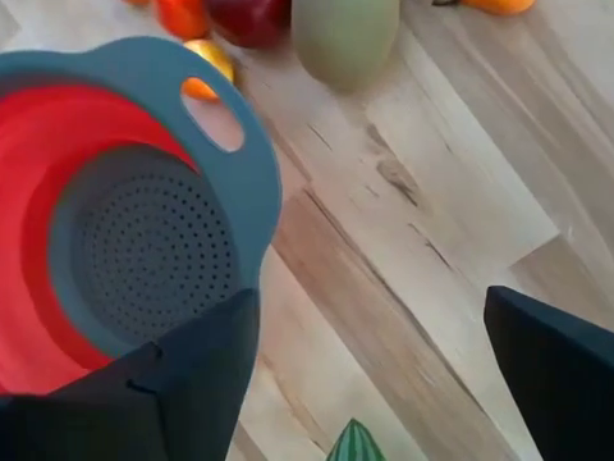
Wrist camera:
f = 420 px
**Please tell me the depth of point <427, 142> as seen from the camera.**
Maybe 220 millimetres.

**Report the depth value at point <482, 334>.**
About 225 millimetres from the camera.

**Measured from the camera, is point <600, 337> farther than point <566, 87>? Return a boolean.**
False

**Please give distance of point <566, 87> from point <427, 142>.**
Looks like 73 millimetres.

**Between point <600, 337> and point <482, 334>, what's the distance?**
approx 165 millimetres

**Checking: how far is point <578, 83> from point <312, 211>?**
About 154 millimetres apart.

